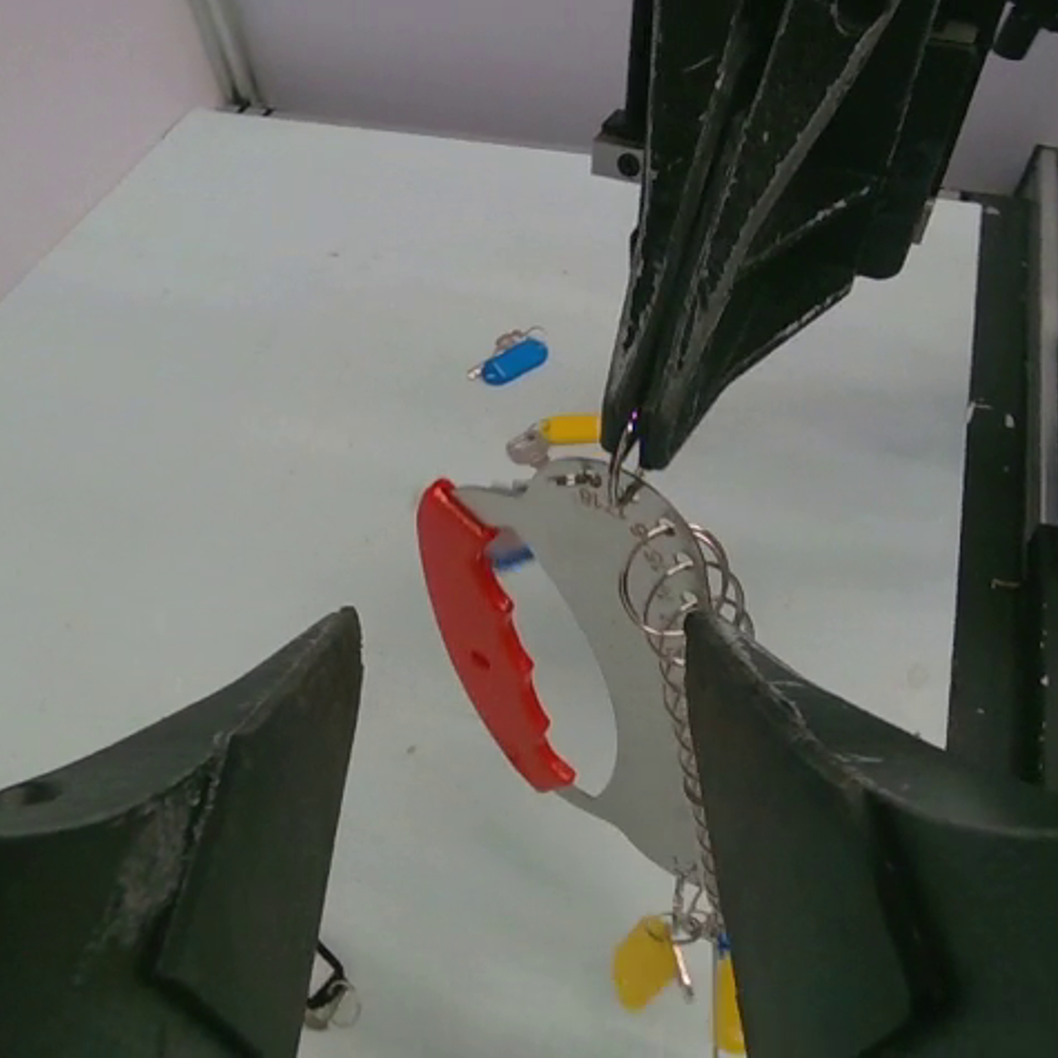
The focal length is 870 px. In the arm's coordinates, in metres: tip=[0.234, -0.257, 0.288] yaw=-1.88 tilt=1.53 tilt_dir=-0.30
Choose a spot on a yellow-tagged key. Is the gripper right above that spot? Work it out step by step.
Yellow-tagged key: at (642, 967)
Going straight down, the gripper lands at: (581, 963)
Gap right in the image: about 0.026 m
Gap up in the image: about -0.002 m
Image right, in the arm's axes = (cos(yaw), sin(yaw)) = (cos(-1.88), sin(-1.88)) = (-0.304, -0.953)
Image up, in the arm's axes = (-sin(yaw), cos(yaw)) = (0.953, -0.304)
Move = gap right * image right + gap up * image up = 0.026 * (-0.304, -0.953) + (-0.002) * (0.953, -0.304) = (-0.010, -0.024) m
New position = tip + move = (0.234, -0.257) + (-0.010, -0.024) = (0.224, -0.281) m
Length of the move = sqrt((-0.010)^2 + (-0.024)^2) = 0.026 m
Lined up (within 0.02 m)? 0.026 >= 0.02, so no
